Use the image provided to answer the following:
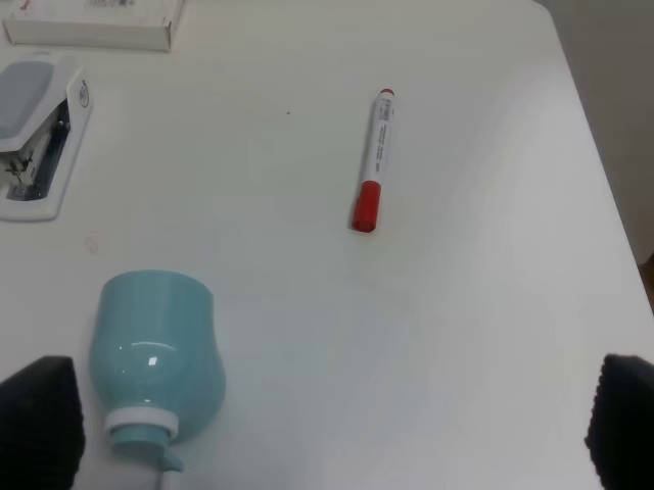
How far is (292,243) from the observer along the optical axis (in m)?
0.461

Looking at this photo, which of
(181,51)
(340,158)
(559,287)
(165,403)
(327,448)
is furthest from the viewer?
(181,51)

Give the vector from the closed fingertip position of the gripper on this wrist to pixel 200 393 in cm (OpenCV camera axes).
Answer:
(-7.0, 4.7, 20.7)

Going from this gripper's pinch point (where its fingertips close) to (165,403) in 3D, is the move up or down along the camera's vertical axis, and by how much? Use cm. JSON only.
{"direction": "down", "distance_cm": 4.8}

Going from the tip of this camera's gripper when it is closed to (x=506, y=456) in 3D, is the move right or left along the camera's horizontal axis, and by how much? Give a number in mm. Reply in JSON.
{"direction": "right", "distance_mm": 101}

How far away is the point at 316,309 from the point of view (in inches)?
16.74

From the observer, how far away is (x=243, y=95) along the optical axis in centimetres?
57.0

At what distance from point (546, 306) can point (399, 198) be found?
0.450 ft

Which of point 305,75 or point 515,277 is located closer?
point 515,277

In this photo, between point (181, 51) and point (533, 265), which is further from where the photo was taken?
point (181, 51)

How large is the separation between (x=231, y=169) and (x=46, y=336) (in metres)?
0.188

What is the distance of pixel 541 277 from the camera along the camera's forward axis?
445mm

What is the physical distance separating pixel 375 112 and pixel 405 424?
10.97 inches

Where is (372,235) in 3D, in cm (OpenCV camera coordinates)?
(3.3, -0.8, 46.8)

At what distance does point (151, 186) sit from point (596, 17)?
552mm

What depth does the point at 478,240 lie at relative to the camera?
46.5cm

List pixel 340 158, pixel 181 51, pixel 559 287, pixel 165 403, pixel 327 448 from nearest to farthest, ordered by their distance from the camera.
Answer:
pixel 165 403 → pixel 327 448 → pixel 559 287 → pixel 340 158 → pixel 181 51

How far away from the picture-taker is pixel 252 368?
0.398m

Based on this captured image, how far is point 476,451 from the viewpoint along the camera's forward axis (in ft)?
1.204

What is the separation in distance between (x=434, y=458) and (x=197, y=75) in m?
0.406

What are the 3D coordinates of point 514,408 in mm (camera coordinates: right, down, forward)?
(113, 100, 383)

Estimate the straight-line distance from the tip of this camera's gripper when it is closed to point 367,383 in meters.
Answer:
0.279

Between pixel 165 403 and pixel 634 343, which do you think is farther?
pixel 634 343

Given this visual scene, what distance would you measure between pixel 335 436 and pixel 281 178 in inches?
8.58

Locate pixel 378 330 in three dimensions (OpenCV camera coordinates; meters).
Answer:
(0.033, 0.057, 0.416)

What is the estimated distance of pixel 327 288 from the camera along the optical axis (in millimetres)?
437

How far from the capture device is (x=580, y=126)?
54.6cm
